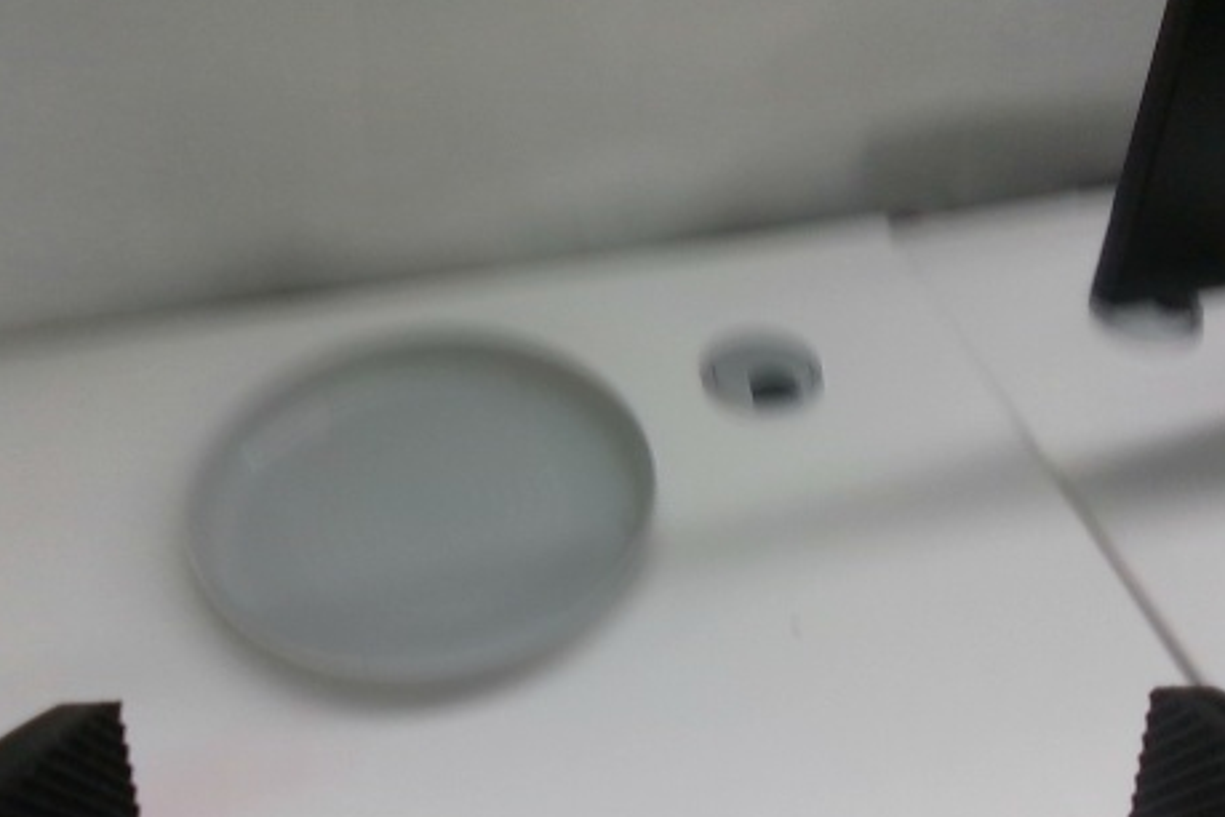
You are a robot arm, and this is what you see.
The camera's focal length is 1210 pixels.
Ignore everything else; how wide is the small round grey grommet at (x=759, y=367)? (Unit: centimetres) Answer in a sentence. Answer: The span of the small round grey grommet at (x=759, y=367) from edge to edge is 5.4 cm.
Please report the distance between the lens and the small round grey grommet at (x=759, y=367). (Unit: centimetres) Answer in a sentence. Answer: The depth at the small round grey grommet at (x=759, y=367) is 55.4 cm.
